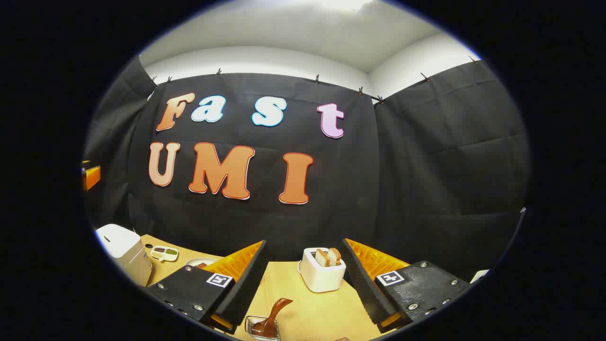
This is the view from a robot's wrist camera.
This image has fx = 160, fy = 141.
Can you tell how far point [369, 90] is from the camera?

approx. 185.6 cm

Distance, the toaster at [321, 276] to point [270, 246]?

approx. 45.0 cm

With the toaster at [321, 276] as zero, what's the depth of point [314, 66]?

approx. 120.6 cm

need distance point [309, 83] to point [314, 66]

approx. 111.6 cm

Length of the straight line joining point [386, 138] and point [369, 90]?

approx. 145.8 cm

